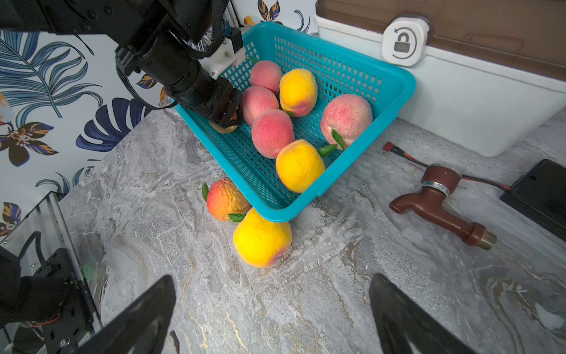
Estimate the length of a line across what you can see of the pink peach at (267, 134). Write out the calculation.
Real size ≈ 7.5 cm
Opposite edges: (255, 147), (288, 116)
Apparent size = sqrt((288 - 255)^2 + (147 - 116)^2) = 45 px
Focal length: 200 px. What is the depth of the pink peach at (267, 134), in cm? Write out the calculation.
Distance from the camera = focal length * real size / apparent size = 200 * 7.5 / 45 = 33.3 cm
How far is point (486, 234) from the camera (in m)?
0.230
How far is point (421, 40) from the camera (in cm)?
22.5
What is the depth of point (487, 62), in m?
0.203
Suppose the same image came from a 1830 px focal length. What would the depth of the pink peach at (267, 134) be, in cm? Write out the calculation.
Distance from the camera = focal length * real size / apparent size = 1830 * 7.5 / 45 = 305.0 cm
